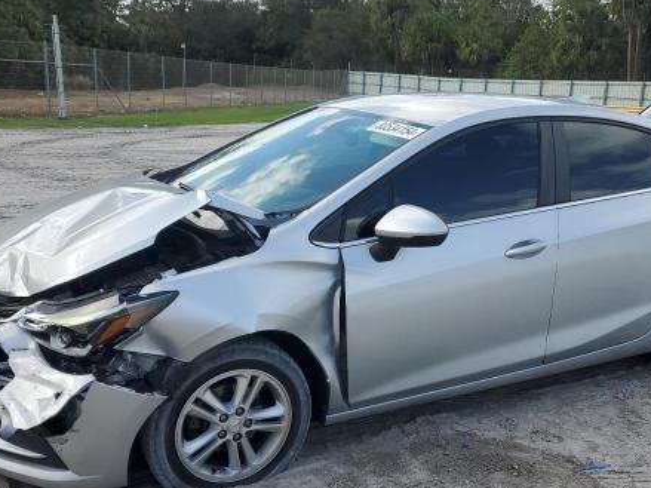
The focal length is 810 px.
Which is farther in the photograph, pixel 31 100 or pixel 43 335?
pixel 31 100

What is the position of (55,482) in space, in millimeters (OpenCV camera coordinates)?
(-1065, 943, 3189)

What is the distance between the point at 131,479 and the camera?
136 inches

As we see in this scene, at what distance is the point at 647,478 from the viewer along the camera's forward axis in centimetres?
373

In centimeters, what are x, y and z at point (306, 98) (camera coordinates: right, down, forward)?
(-122, -936, 5271)

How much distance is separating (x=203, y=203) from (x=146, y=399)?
1.01m

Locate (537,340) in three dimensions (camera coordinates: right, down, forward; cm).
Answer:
(112, 51, 421)

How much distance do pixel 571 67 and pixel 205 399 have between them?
75599mm

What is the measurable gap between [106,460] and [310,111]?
2577mm

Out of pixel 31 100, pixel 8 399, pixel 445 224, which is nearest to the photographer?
pixel 8 399

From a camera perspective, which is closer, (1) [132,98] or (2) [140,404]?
(2) [140,404]

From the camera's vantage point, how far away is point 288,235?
11.8 ft

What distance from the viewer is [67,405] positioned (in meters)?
3.10

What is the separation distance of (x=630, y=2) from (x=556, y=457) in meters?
74.0

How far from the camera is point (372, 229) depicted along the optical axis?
12.3ft

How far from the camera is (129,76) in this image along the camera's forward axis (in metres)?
34.2

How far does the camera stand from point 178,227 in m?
3.73

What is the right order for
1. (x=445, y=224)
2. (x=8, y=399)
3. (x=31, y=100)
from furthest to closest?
(x=31, y=100) → (x=445, y=224) → (x=8, y=399)

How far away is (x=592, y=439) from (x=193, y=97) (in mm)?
36865

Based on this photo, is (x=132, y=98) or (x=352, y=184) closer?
(x=352, y=184)

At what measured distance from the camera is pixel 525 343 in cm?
417

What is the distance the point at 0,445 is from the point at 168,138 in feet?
62.7

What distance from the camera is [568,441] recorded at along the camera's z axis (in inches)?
161
